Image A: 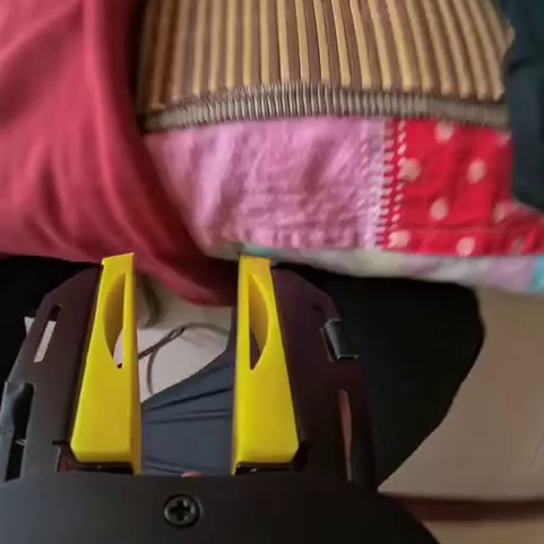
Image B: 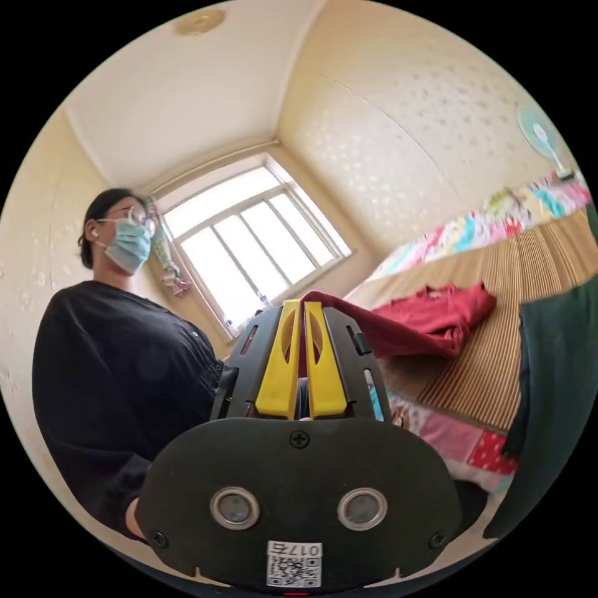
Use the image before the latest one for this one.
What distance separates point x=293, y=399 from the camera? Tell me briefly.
Somewhere near 7.4 centimeters.

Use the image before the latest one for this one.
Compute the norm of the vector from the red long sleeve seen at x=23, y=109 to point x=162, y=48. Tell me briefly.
Best guess: 12.6 centimeters.

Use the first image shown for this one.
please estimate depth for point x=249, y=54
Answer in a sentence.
I'd estimate 13.2 centimeters.

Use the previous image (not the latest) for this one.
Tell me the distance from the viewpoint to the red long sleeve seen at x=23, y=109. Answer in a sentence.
That's 16.7 centimeters.

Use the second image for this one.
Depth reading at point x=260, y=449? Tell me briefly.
Around 4.1 centimeters.

